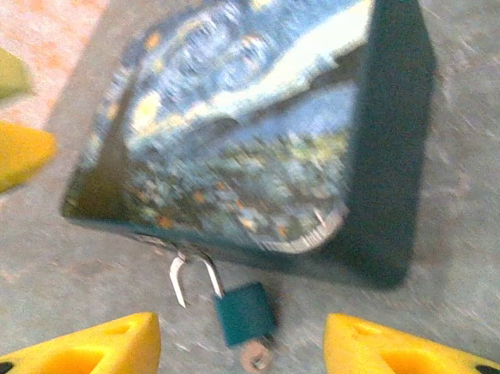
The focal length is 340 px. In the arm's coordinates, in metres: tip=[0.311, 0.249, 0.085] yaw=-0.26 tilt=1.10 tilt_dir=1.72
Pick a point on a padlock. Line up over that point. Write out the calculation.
Padlock: pixel (244, 312)
Going straight down, the gripper lands at: (345, 347)
Gap right in the image ≈ -0.040 m
Gap up in the image ≈ 0.016 m
Image right, in the arm's axes = (cos(yaw), sin(yaw)) = (cos(-0.26), sin(-0.26)) = (0.966, -0.257)
Image up, in the arm's axes = (-sin(yaw), cos(yaw)) = (0.257, 0.966)
Move = gap right × image right + gap up × image up = -0.040 × (0.966, -0.257) + 0.016 × (0.257, 0.966) = (-0.035, 0.026) m
Target = tip + move = (0.311, 0.249) + (-0.035, 0.026) = (0.276, 0.275) m
Length of the move = √((-0.035)² + 0.026²) = 0.044 m
Already lined up (within 0.02 m)? 0.044 ≥ 0.02, so no
